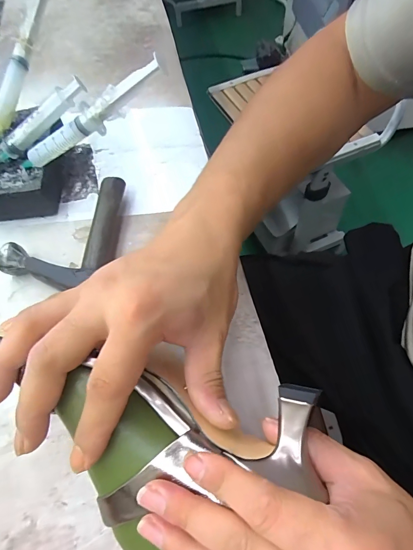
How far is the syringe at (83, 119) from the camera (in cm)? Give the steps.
Edge pixels: (26, 168), (158, 61)
True span ≈ 14.7 cm
Apparent span = √((158 − 26)² + (168 − 61)²) = 170 px
Focal length ≈ 330 px
Depth = focal length × true span / apparent span = 330 × 14.7 / 170 = 28.5 cm
